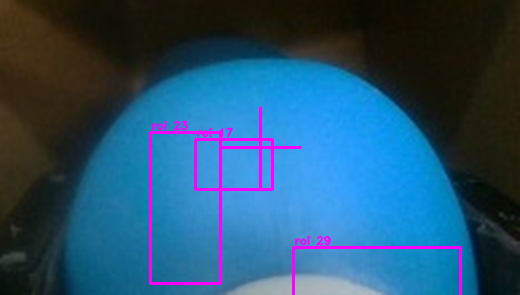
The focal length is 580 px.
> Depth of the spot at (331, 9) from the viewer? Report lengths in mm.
241 millimeters.
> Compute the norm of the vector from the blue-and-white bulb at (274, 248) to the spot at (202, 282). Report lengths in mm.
Around 10 millimeters.
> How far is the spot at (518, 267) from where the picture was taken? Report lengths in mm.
About 79 millimeters.
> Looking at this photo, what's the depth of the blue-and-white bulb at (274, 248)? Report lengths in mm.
About 71 millimeters from the camera.
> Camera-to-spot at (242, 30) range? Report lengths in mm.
Roughly 242 millimeters from the viewpoint.
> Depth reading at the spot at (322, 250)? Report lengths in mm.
It's 72 millimeters away.
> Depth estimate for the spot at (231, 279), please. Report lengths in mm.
Depth: 69 millimeters.
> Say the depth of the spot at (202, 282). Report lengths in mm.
It's 70 millimeters away.
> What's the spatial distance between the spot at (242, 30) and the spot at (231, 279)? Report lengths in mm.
I get 184 millimeters.
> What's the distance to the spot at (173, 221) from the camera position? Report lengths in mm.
Estimated at 73 millimeters.
